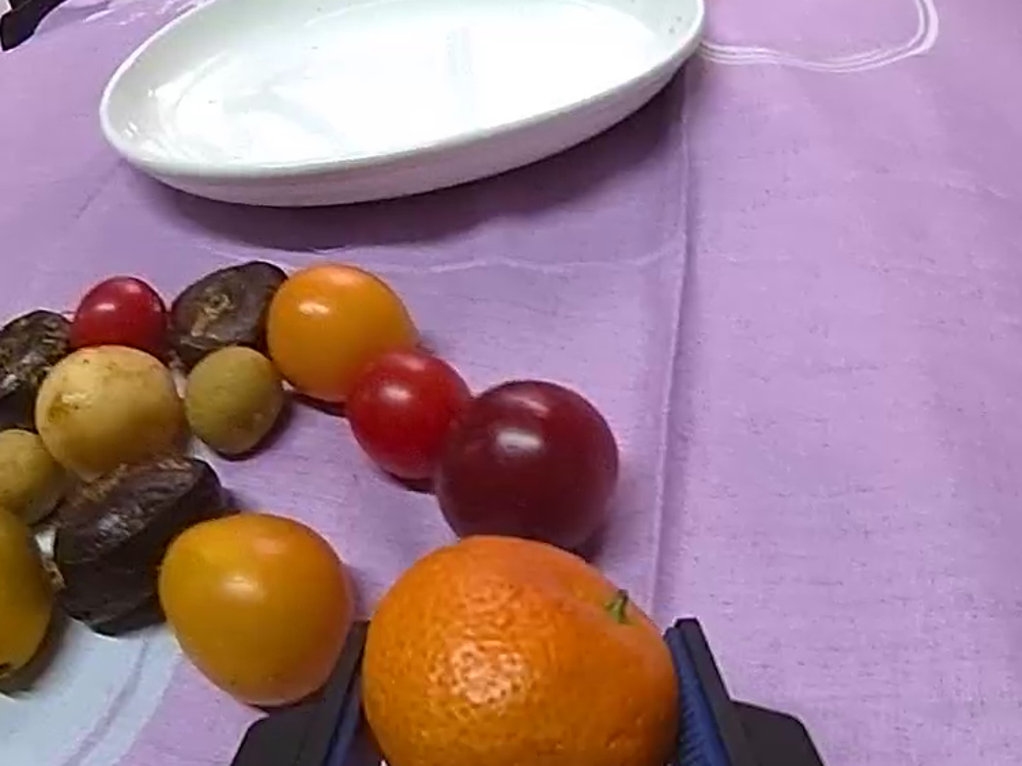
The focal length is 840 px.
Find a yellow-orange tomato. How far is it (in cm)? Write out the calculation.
Pixel: (334, 314)
Endpoints: (279, 368), (386, 284)
Size in the image = sqrt((386 - 279)**2 + (368 - 284)**2) = 136 px
Actual size ~ 3.5 cm
Depth = focal length * actual size / size in the image = 840 * 3.5 / 136 = 21.6 cm
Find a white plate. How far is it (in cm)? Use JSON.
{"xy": [417, 63], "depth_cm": 34.3}
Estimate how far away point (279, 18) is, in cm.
38.1
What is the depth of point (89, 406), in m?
0.185
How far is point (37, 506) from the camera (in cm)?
19.5
